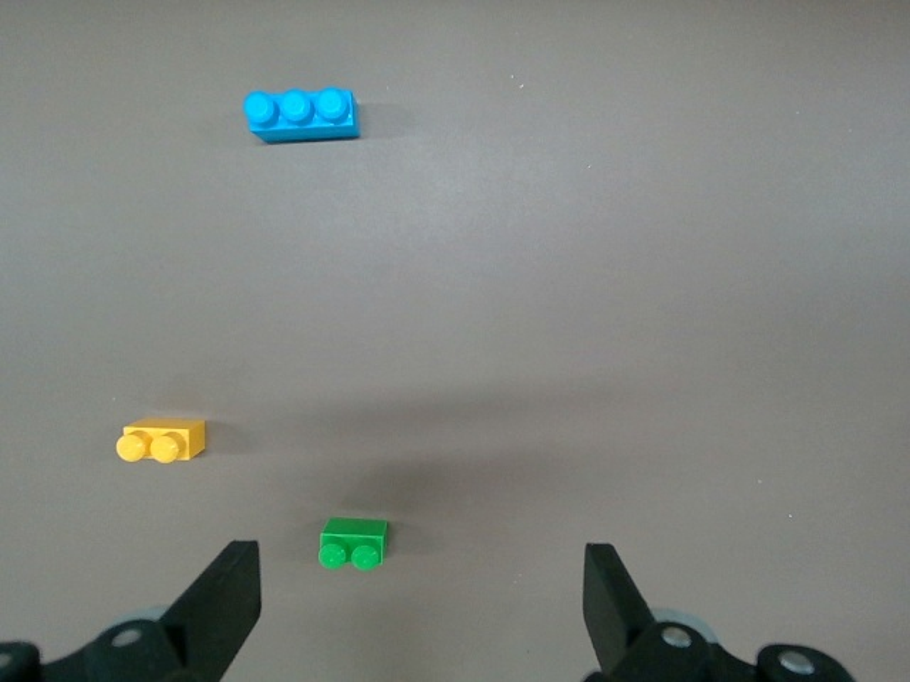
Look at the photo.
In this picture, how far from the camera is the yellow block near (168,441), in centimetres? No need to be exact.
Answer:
52 cm
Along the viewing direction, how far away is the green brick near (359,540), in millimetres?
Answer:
543 mm
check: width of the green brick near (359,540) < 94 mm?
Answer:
yes
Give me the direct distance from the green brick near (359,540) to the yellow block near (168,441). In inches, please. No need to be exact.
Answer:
8 in
